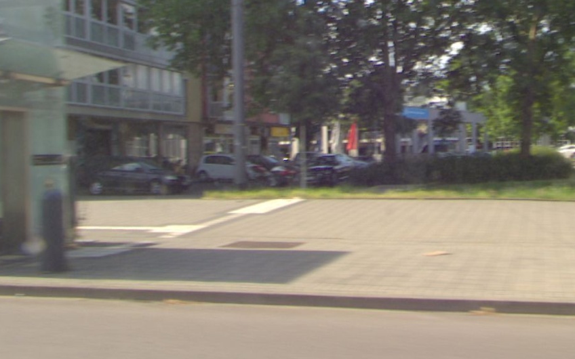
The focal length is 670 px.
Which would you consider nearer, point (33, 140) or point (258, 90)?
point (33, 140)

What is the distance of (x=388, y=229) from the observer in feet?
41.8

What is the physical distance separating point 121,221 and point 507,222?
27.7 ft

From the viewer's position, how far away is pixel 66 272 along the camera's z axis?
877cm

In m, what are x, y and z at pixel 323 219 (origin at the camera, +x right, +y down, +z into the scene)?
(0.82, 0.83, 14.74)

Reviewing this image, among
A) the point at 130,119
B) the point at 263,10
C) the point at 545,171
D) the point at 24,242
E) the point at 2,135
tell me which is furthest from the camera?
the point at 130,119

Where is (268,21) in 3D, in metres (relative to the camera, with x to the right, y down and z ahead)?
(-0.68, -5.60, 24.54)

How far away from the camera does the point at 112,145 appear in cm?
3528

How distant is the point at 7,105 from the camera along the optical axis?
36.2ft

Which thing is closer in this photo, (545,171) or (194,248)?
(194,248)

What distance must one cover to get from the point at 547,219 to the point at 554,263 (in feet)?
17.3

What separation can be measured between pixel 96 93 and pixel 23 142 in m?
21.1

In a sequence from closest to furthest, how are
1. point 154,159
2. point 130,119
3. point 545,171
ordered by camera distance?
1. point 545,171
2. point 130,119
3. point 154,159

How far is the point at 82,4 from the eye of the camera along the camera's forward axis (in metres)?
30.8

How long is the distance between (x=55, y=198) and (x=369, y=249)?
5.87 m

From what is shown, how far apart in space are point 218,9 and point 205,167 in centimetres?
1254

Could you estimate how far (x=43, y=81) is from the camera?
37.9 feet

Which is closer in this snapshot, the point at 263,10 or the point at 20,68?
the point at 20,68

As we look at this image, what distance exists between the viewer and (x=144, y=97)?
35320 mm

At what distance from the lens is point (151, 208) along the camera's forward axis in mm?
17844

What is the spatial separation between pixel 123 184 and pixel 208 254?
17584 mm

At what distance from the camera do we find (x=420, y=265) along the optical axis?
8645 millimetres

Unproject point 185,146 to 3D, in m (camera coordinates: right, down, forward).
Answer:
(-6.14, -1.98, 42.01)
